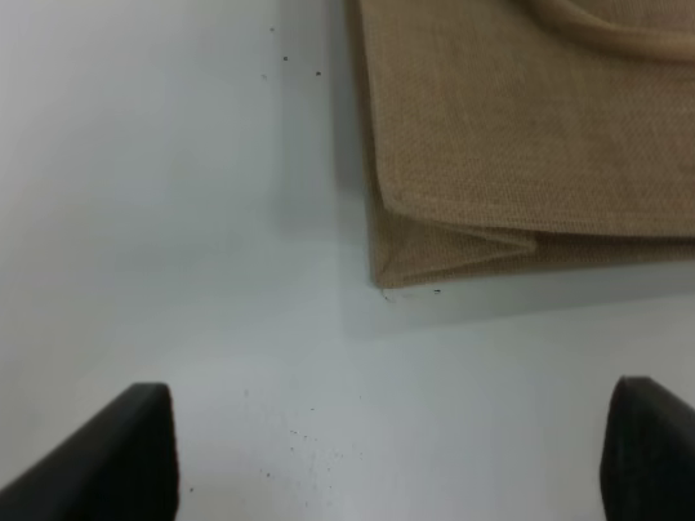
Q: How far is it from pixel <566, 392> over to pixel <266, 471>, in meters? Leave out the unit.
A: 0.144
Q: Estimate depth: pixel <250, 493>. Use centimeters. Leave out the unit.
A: 34.9
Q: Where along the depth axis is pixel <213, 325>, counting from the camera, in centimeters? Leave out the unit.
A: 39.2
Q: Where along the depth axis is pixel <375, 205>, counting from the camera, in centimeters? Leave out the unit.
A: 41.0
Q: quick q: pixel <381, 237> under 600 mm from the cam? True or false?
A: True.
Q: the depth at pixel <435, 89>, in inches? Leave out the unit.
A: 15.3
